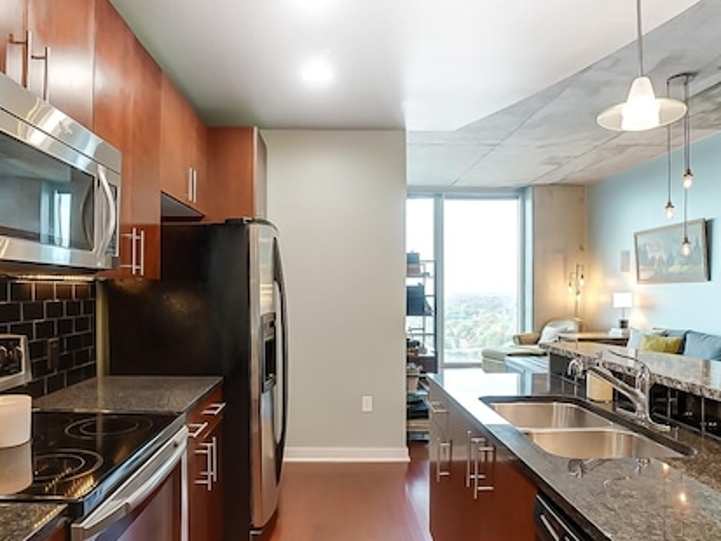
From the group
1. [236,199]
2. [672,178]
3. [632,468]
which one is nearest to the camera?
[632,468]

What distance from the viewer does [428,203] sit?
795cm

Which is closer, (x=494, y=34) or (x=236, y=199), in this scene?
(x=494, y=34)

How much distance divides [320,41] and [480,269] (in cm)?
597

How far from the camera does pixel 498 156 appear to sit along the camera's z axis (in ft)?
19.6

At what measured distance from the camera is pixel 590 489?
113 cm

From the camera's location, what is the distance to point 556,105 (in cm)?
425

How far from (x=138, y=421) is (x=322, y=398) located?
235 cm

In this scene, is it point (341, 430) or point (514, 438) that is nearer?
point (514, 438)

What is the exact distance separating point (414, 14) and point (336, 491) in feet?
9.05

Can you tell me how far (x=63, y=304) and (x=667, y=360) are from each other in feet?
8.20

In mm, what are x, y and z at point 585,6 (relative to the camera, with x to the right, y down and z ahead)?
(928, -1089, 2262)

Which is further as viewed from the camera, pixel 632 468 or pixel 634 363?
pixel 634 363

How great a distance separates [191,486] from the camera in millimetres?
1963

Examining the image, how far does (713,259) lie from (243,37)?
512cm

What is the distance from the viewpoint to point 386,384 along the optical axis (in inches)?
157

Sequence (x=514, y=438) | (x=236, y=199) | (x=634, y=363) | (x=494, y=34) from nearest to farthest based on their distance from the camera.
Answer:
(x=514, y=438) → (x=634, y=363) → (x=494, y=34) → (x=236, y=199)

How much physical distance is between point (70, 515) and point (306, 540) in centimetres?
191

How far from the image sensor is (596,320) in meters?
7.62

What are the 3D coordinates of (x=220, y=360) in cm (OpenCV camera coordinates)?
(-69, 44, 255)

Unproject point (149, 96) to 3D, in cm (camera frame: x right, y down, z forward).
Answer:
(-94, -77, 234)

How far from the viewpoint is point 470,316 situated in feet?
26.3

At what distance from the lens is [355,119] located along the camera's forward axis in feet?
12.3
